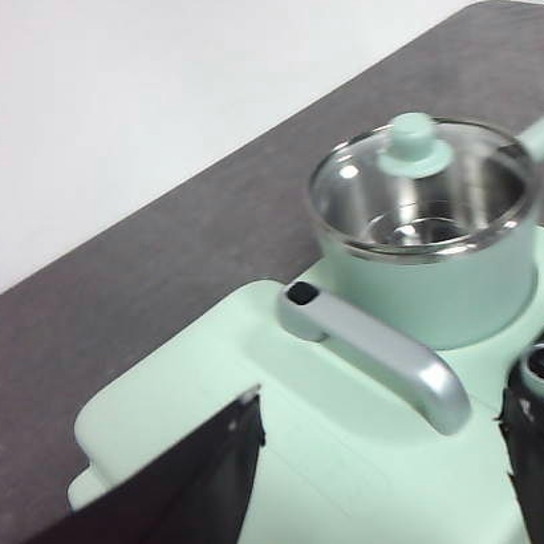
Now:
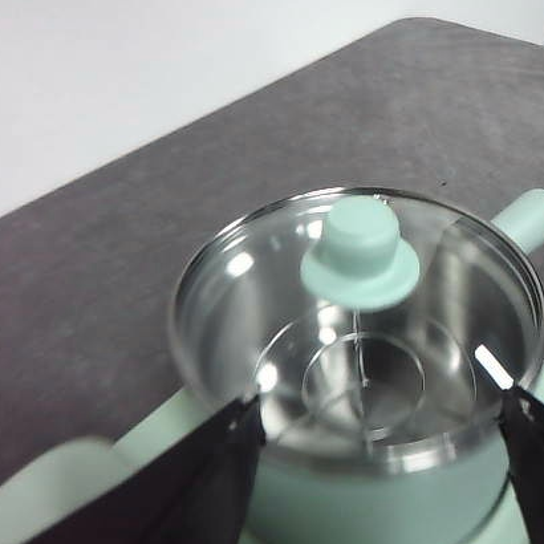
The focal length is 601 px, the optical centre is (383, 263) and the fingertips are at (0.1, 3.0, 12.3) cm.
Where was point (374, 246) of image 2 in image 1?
[419, 138]
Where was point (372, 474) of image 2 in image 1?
[426, 257]
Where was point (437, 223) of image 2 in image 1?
[469, 136]
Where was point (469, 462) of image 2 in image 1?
[486, 252]
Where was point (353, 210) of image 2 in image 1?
[407, 121]
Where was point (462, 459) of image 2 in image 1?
[481, 248]
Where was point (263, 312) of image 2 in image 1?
[364, 203]
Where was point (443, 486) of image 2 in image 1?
[471, 271]
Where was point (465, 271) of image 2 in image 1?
[483, 163]
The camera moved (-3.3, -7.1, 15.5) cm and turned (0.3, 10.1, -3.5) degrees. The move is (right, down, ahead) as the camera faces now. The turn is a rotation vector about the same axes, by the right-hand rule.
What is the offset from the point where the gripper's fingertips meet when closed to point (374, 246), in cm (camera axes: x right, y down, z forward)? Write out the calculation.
In image 1: (419, 138)
Lens distortion: small
Corrected for the turn = (419, 138) rotated by (-0.3, -10.1, 3.5) degrees = (320, 140)
Disparity in y = 140 - 246 = -106 px
Pixels from centre = 140 - 263 = -123 px
Depth = (focal length * move down - pixels from centre * move ahead) / disparity = (601 * (-7.1) - (-123) * 15.5) / (-106) = (-4267.1 - (-1906.5)) / (-106) = -2360.6 / (-106) = 22.3 cm
Right of the camera = (x - centre x) * depth / focal length = (374 - 383) * 22.3 / 601 = -0.3 cm
Down from the camera = (y - centre y) * depth / focal length = (246 - 263) * 22.3 / 601 = -0.6 cm
From the fingertips = (right, down, depth) - fingertips = (-0.3, -0.6, 22.3) - (0.1, 3.0, 12.3) = (-0.4, -3.6, 10.0) cm
Would closing now pinch that exact spot? no
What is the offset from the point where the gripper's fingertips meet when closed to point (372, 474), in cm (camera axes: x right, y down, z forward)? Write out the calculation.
In image 1: (426, 257)
Lens distortion: small
Corrected for the turn = (426, 257) rotated by (-0.3, -10.1, 3.5) degrees = (320, 260)
Disparity in y = 260 - 474 = -214 px
Pixels from centre = 260 - 263 = -3 px
Depth = (focal length * move down - pixels from centre * move ahead) / disparity = (601 * (-7.1) - (-3) * 15.5) / (-214) = (-4267.1 - (-46.5)) / (-214) = -4220.6 / (-214) = 19.7 cm
Right of the camera = (x - centre x) * depth / focal length = (372 - 383) * 19.7 / 601 = -0.4 cm
Down from the camera = (y - centre y) * depth / focal length = (474 - 263) * 19.7 / 601 = 6.9 cm
From the fingertips = (right, down, depth) - fingertips = (-0.4, 6.9, 19.7) - (0.1, 3.0, 12.3) = (-0.5, 3.9, 7.4) cm
Would closing now pinch that exact spot? no
